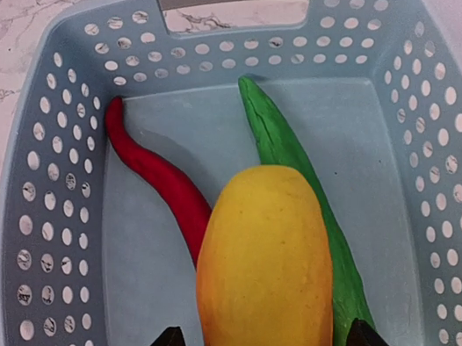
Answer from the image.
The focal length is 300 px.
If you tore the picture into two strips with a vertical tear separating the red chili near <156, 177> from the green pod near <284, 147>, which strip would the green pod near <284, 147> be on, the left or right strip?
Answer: right
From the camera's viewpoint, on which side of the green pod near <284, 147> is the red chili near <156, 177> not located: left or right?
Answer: right
